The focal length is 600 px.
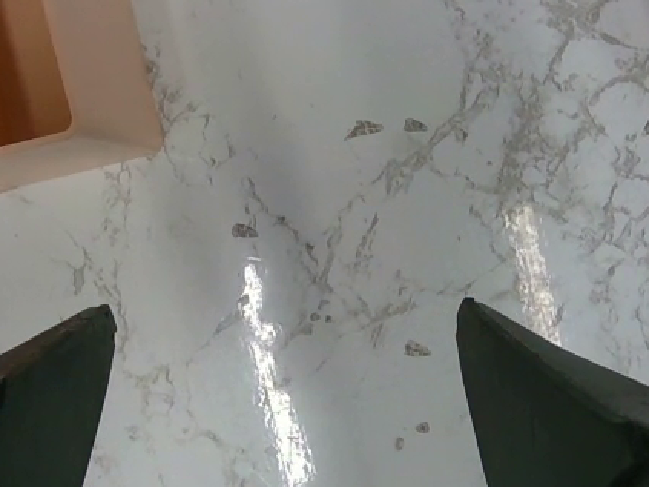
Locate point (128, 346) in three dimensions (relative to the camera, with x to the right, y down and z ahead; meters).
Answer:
(-0.083, 0.043, 0.250)

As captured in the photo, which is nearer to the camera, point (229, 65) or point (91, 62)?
point (91, 62)

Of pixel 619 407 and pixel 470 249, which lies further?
pixel 470 249

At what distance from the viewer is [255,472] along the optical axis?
256mm

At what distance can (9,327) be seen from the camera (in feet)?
0.815

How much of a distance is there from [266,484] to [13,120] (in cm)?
18.4

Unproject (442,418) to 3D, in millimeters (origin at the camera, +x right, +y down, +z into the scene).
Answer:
(49, 73, 253)

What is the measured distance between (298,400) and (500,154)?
13.0 centimetres

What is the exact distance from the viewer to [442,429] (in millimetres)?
254

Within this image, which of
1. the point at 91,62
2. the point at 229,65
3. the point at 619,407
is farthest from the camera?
the point at 229,65

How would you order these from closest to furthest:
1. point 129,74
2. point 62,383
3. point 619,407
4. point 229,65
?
point 619,407 → point 62,383 → point 129,74 → point 229,65

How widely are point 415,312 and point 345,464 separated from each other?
2.81 inches

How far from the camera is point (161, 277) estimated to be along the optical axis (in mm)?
247

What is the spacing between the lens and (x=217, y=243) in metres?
0.246

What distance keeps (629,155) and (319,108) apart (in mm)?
124

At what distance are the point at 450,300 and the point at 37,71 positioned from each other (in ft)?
0.624

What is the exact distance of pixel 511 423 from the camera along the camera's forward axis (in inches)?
4.58

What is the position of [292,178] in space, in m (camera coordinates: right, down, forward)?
(-0.013, -0.026, 0.243)

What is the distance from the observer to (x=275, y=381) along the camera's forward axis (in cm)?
25.2

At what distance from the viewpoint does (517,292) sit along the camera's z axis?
0.248 metres

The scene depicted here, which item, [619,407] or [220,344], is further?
[220,344]

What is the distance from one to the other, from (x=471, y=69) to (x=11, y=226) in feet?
0.651

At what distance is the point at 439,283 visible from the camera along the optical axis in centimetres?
24.8
